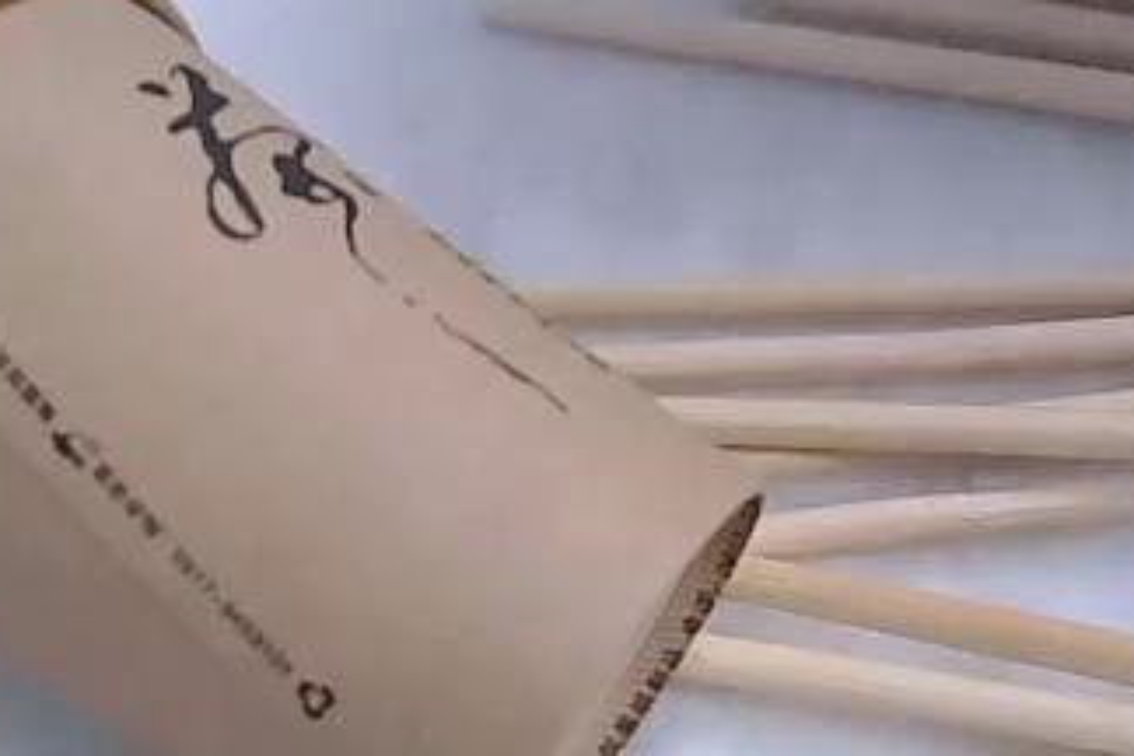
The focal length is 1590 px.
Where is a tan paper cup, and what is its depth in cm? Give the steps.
Location: (78, 362)
Edges: (46, 681), (374, 189)
Size in pixels = √((374 - 46)² + (681 - 189)²) = 591 px
Actual size ≈ 4.9 cm
Depth = focal length × actual size / size in pixels = 1590 × 4.9 / 591 = 13.2 cm
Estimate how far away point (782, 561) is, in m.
0.170
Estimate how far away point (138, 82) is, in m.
0.131
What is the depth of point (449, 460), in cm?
12.1
